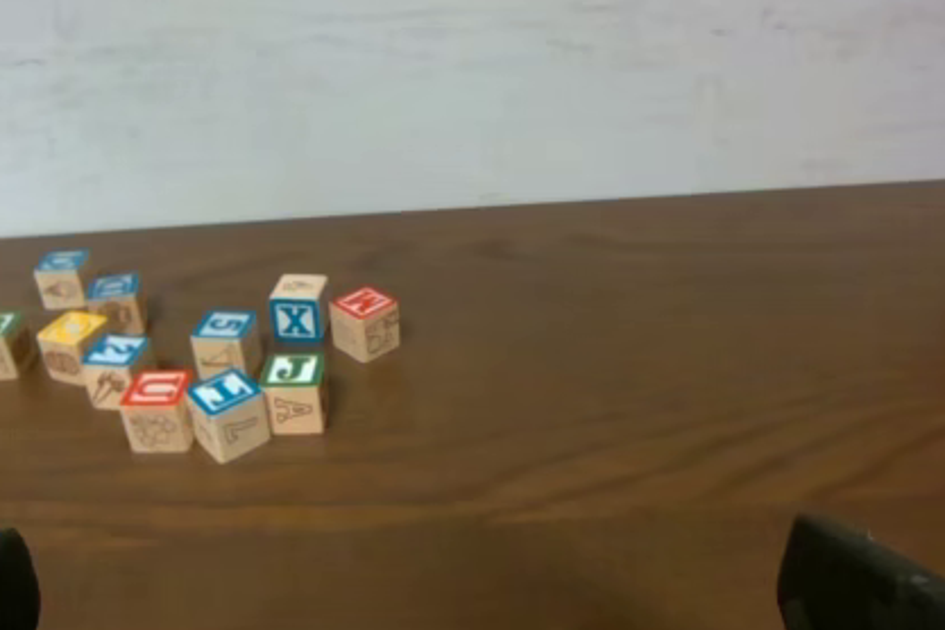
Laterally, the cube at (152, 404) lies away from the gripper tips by twelve centimetres to the left.
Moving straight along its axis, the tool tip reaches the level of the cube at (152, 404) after twenty-four centimetres.
